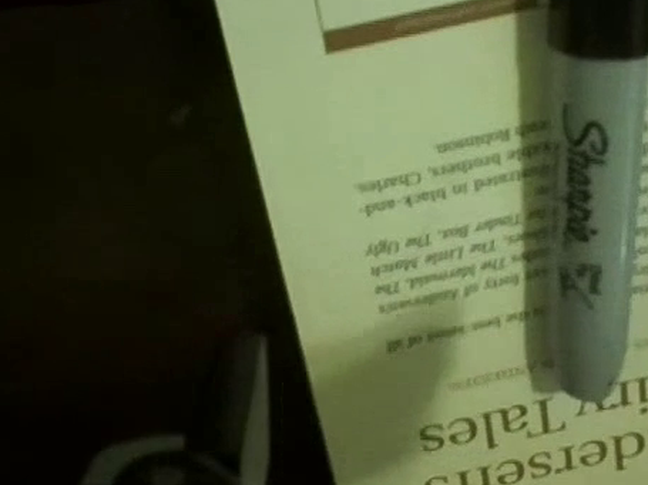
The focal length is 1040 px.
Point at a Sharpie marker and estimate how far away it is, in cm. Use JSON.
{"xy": [604, 93], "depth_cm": 20.9}
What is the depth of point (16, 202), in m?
0.24
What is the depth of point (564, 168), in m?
0.22
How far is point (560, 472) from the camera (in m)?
0.28
